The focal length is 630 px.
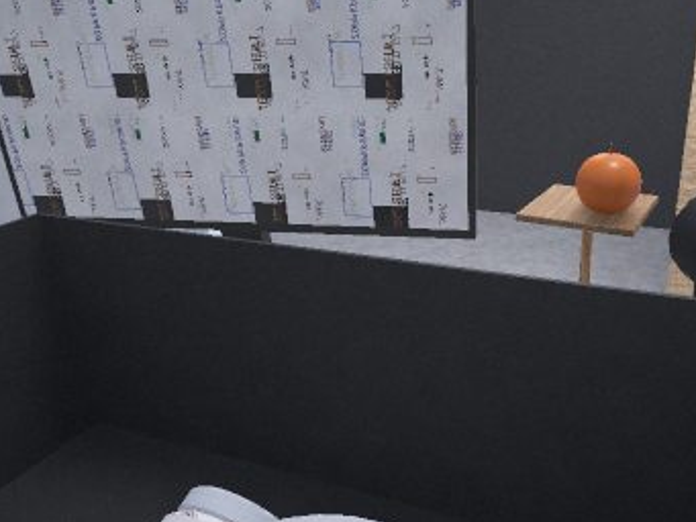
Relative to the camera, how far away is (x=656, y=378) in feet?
1.220

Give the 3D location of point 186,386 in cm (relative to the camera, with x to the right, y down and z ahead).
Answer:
(-13.9, 11.2, 59.4)

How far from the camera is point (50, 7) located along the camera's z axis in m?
0.791

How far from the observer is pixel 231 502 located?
35.2 centimetres

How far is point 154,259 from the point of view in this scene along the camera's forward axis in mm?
551

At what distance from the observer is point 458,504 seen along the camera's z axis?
491 mm

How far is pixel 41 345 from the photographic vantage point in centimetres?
61.8

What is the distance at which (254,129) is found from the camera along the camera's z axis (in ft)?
2.532

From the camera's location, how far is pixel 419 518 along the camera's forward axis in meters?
0.502

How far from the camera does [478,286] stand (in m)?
0.411
